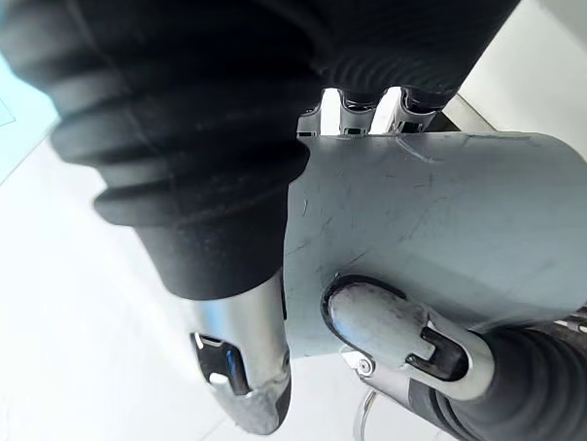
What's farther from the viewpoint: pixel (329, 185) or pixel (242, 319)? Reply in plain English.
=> Pixel (329, 185) is more distant.
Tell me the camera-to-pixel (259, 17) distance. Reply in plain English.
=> I'd estimate 4.2 cm.
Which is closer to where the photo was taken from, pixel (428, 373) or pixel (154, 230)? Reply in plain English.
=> Pixel (154, 230) is nearer.
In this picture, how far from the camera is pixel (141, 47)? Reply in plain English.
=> Depth: 3.8 cm.
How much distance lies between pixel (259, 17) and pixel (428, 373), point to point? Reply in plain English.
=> About 8.9 cm, straight-line.
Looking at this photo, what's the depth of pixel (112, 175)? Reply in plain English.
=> I'd say 4.8 cm.
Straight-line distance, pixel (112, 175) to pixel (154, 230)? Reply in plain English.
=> Straight line: 1.1 cm.
